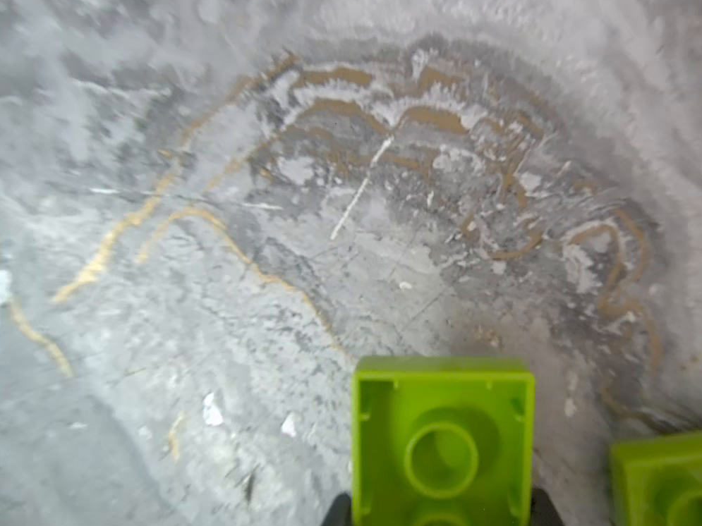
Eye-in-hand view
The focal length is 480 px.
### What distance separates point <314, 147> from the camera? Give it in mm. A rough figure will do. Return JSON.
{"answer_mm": 116}

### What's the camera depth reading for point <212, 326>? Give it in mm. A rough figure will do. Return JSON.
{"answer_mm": 124}

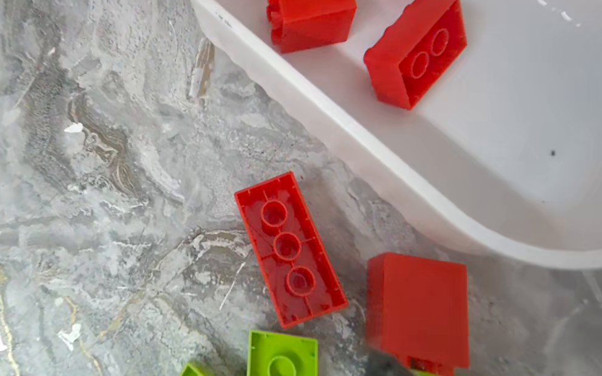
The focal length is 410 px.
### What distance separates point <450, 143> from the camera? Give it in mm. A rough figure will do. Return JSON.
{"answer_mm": 252}

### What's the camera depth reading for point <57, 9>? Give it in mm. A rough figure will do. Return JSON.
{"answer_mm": 255}

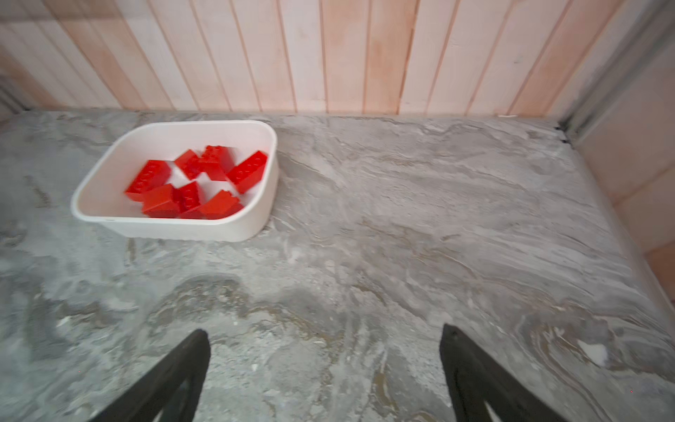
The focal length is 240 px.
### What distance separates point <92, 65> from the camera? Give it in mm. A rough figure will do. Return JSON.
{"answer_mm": 488}

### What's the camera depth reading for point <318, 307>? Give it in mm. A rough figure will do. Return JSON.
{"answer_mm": 257}

